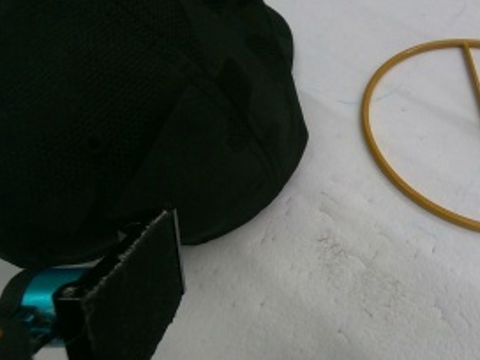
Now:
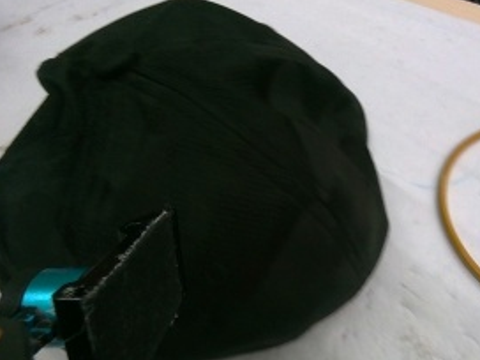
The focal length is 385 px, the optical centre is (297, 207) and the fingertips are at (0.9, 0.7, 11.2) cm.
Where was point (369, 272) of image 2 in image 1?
[286, 182]
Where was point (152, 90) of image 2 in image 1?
out of view
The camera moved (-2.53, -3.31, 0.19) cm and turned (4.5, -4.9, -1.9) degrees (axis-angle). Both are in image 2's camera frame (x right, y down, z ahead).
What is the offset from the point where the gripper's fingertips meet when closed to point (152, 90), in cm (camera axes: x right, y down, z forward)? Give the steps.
In image 1: out of view, so can't triangulate
Depth by eye ~ 12.2 cm
Right of the camera = (x - centre x) * depth / focal length = (152 - 297) * 12.2 / 385 = -4.6 cm
Down from the camera = (y - centre y) * depth / focal length = (90 - 207) * 12.2 / 385 = -3.7 cm
Offset = (right, down, depth) - fingertips = (-4.6, -3.7, 12.2) - (0.9, 0.7, 11.2) = (-5.5, -4.4, 1.0) cm
Is that point where the fingertips would close? no
